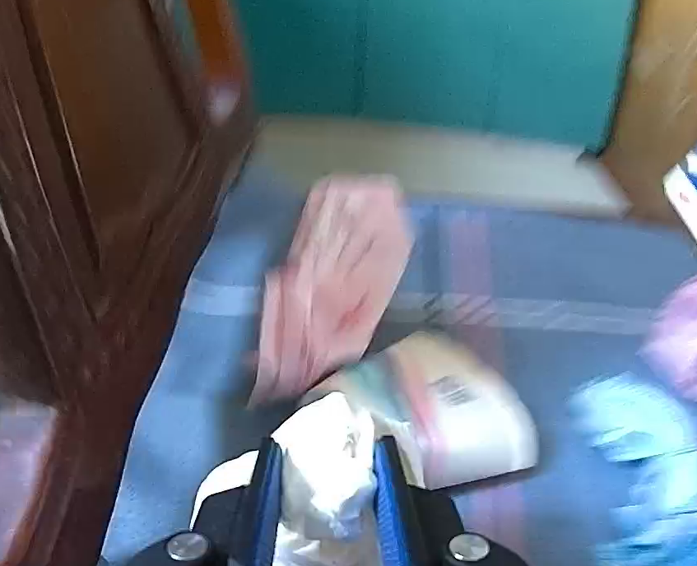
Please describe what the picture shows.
A gripper with two jaws is positioned around a crumpled white item above a blue patterned fabric surface, on which several other items are scattered, with dark wooden panelling to the left.
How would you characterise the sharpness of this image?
Noticeably blurred by motion
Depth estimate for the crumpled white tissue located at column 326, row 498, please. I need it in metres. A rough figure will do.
About 0.10 m
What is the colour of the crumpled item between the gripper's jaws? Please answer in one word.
White
